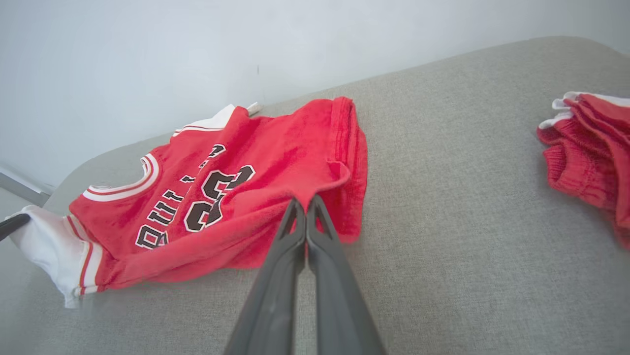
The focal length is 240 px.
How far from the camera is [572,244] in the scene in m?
0.168

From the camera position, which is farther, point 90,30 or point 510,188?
point 90,30

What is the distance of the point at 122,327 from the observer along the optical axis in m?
0.234

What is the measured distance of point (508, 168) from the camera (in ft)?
0.701

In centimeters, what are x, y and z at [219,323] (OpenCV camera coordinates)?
(-8.2, 12.7, 20.9)

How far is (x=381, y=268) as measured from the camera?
0.195 m

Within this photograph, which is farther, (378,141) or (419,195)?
(378,141)

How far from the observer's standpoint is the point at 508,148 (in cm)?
22.6

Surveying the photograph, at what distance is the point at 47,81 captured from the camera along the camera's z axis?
22.10 inches

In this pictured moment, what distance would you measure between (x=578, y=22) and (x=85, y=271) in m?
0.852

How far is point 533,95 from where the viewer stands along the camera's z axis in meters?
0.260

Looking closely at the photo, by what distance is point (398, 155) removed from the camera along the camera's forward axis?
0.837 feet

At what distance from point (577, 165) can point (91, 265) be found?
432mm

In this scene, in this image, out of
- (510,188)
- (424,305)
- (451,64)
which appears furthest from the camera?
(451,64)

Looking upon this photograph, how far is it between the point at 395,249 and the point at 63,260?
31.8 cm

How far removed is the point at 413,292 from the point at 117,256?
295 mm

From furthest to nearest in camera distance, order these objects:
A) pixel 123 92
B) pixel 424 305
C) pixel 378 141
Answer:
1. pixel 123 92
2. pixel 378 141
3. pixel 424 305

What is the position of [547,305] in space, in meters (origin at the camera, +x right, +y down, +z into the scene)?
(0.157, 0.086, 0.154)

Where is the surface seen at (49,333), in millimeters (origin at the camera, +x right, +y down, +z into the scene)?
(-310, 182, 261)

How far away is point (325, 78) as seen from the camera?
0.545m

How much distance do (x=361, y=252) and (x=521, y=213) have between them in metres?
0.131

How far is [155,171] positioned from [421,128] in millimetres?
362
